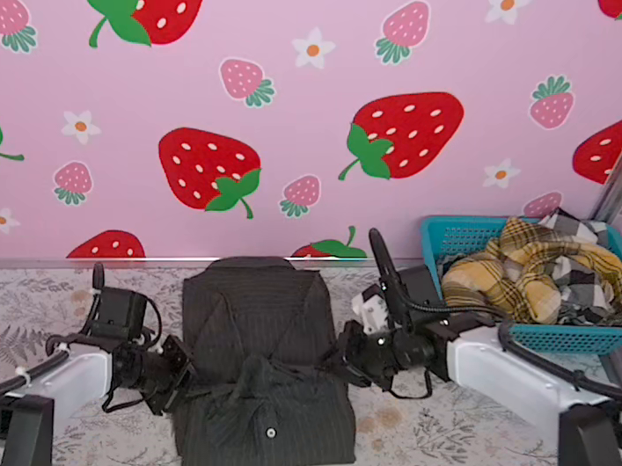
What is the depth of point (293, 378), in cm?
93.5
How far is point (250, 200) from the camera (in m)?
1.169
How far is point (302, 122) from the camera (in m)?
1.054
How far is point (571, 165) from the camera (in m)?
1.109
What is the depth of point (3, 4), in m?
0.900
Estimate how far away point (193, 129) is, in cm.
106.0
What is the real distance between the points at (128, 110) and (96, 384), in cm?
52.1
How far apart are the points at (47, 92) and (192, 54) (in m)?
0.238
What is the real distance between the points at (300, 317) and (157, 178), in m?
0.350
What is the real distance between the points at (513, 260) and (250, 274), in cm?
46.0
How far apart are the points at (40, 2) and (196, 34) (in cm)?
22.1
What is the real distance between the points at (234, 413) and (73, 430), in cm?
26.2
